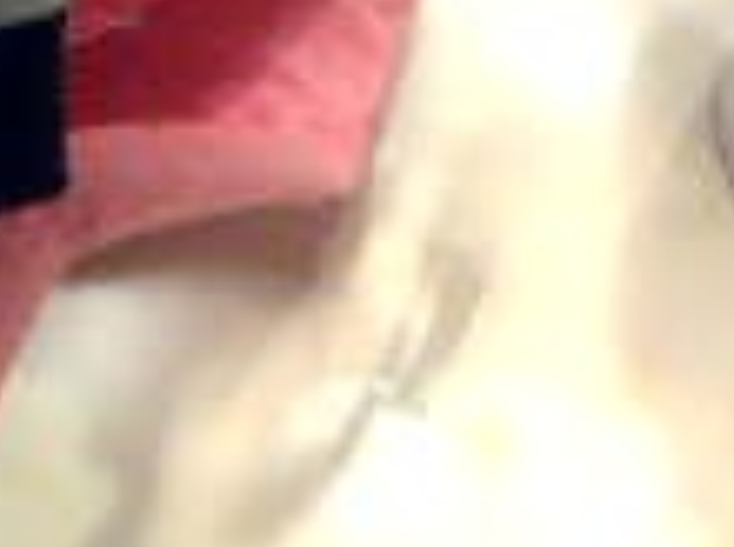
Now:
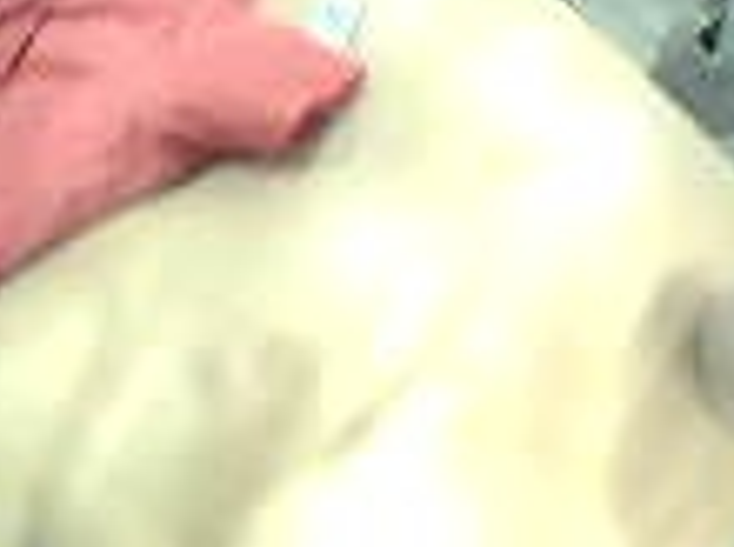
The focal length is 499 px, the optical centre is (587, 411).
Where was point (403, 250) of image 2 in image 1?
hidden
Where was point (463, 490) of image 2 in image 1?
[376, 388]
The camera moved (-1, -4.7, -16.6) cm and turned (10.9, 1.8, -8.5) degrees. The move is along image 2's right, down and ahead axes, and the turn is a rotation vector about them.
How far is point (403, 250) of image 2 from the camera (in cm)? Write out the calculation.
In image 1: hidden, so can't triangulate
Depth by eye ≈ 36.0 cm
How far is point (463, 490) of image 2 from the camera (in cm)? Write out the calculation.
In image 1: (376, 388)
Lens distortion: too large to triangulate
Depth by eye ≈ 39.3 cm
